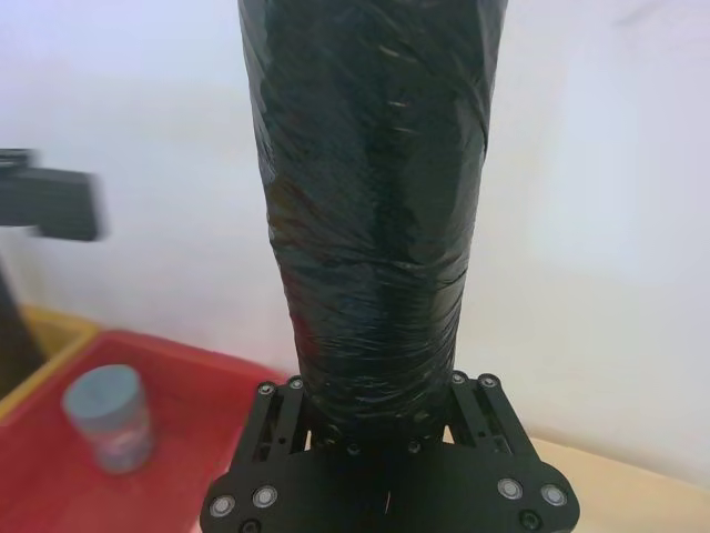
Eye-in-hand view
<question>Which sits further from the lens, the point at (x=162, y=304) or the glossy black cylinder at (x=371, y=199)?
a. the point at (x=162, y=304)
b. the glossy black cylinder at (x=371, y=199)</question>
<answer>a. the point at (x=162, y=304)</answer>
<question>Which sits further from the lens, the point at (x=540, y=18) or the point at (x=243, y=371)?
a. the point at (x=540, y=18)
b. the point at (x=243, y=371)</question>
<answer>b. the point at (x=243, y=371)</answer>
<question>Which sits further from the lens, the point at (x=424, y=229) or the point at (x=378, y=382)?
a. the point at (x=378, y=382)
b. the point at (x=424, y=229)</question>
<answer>a. the point at (x=378, y=382)</answer>
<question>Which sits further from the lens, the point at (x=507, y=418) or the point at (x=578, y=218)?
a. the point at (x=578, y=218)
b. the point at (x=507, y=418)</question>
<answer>a. the point at (x=578, y=218)</answer>
